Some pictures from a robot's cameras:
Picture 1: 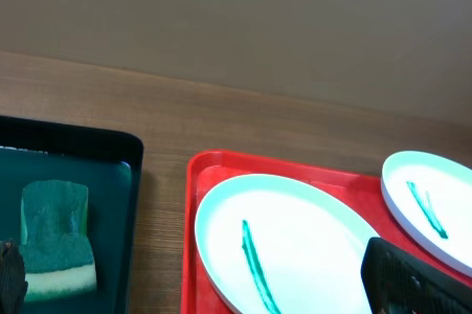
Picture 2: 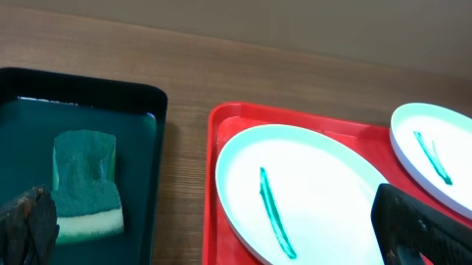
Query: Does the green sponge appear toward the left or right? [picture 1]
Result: left
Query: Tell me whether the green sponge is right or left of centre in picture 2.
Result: left
